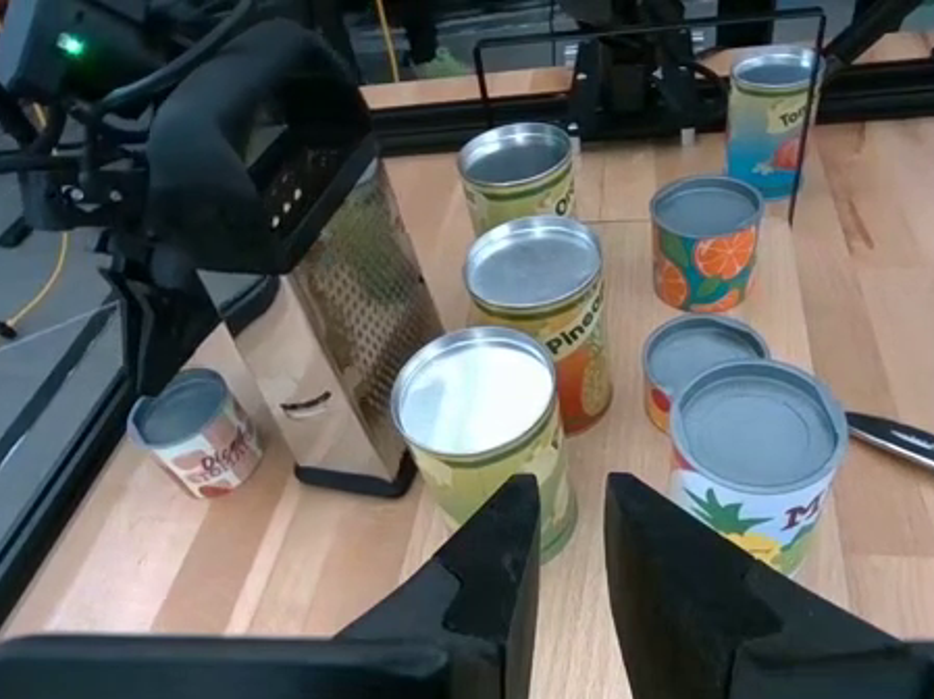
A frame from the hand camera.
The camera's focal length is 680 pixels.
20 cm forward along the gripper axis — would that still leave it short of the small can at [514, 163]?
Yes
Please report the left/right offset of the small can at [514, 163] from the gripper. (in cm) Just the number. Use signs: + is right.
-0.6
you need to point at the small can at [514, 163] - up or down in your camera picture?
up
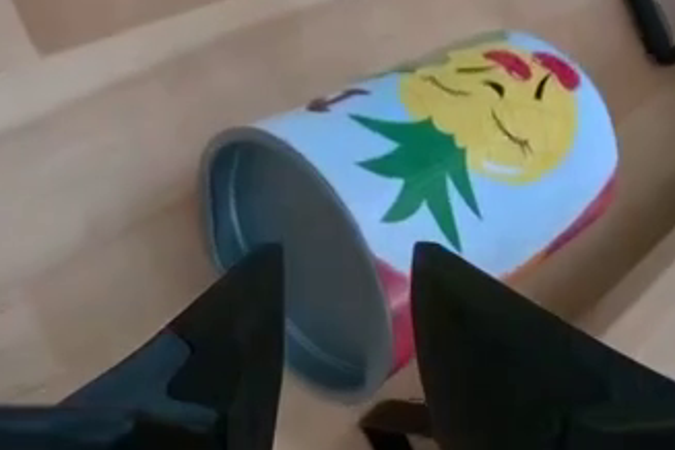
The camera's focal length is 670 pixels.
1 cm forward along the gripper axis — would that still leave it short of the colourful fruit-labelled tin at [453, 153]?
Yes
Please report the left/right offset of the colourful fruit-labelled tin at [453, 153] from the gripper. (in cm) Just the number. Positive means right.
2.5
